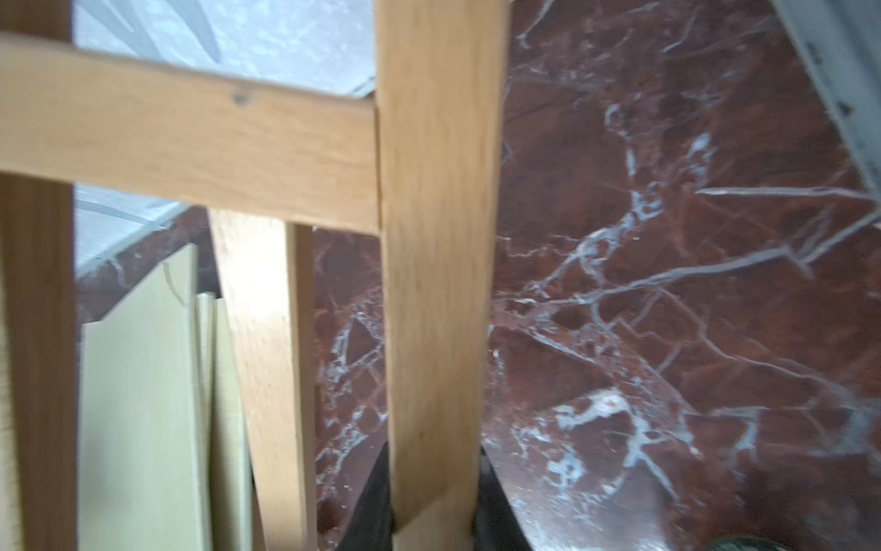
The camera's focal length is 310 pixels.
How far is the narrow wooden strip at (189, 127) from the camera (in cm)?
4.8
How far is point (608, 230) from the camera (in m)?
0.240
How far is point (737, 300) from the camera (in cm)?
20.7
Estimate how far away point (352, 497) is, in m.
0.310
